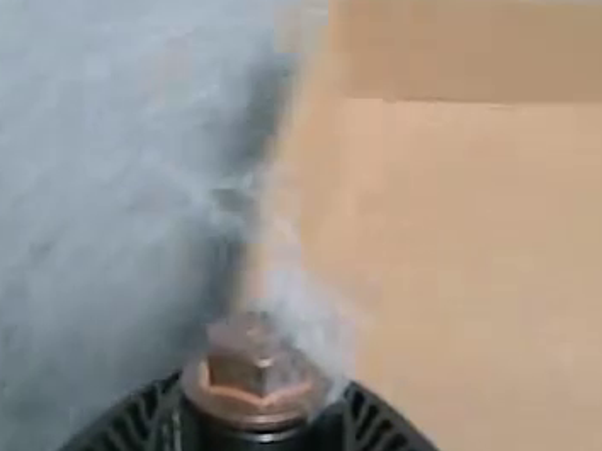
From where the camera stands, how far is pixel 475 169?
0.828 feet

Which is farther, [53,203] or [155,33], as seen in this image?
[155,33]

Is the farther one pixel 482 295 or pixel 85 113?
pixel 85 113

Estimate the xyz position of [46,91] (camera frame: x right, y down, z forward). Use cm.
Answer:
(-9.9, -5.2, 30.0)

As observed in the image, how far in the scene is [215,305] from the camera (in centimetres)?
24.1

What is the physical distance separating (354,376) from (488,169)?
0.08 m

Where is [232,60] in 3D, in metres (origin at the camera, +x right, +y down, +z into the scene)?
(-0.026, -0.063, 0.295)

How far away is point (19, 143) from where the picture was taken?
0.29 m

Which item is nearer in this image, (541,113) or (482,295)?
(482,295)

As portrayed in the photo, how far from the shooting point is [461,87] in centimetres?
25.0

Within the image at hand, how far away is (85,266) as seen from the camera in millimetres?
255

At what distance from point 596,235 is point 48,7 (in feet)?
0.77

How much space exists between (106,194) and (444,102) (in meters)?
0.12

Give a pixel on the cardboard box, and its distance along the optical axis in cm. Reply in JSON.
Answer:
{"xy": [529, 312], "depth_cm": 22.3}

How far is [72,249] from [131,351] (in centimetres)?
4.6

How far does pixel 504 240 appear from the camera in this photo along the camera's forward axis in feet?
0.78

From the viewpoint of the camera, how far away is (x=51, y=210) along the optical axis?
0.27m

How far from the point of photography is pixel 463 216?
24.4 cm
